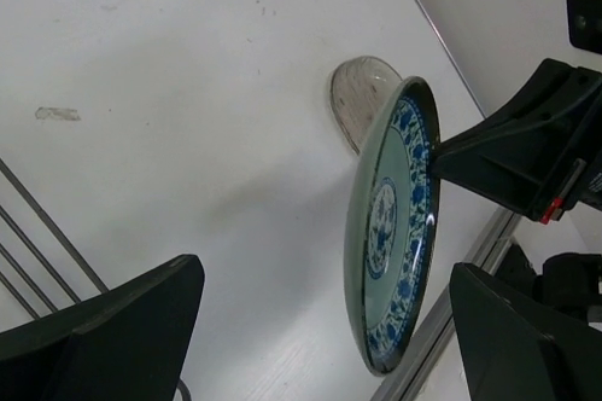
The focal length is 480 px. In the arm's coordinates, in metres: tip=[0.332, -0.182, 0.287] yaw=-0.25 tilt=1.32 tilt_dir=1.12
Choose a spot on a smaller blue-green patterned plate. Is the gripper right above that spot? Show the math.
Smaller blue-green patterned plate: pixel (395, 193)
Where the gripper would land: (108, 341)
Error right in the image ≈ 0.087 m
Error up in the image ≈ 0.069 m
Image right, in the arm's axes = (cos(yaw), sin(yaw)) = (cos(-0.25), sin(-0.25)) = (0.969, -0.247)
Image up, in the arm's axes = (-sin(yaw), cos(yaw)) = (0.247, 0.969)
Move = error right * image right + error up * image up = 0.087 * (0.969, -0.247) + 0.069 * (0.247, 0.969) = (0.101, 0.045) m
New position = tip + move = (0.332, -0.182) + (0.101, 0.045) = (0.433, -0.137) m
Length of the move = sqrt(0.101^2 + 0.045^2) = 0.111 m
Lined up (within 0.02 m)? 0.111 >= 0.02, so no
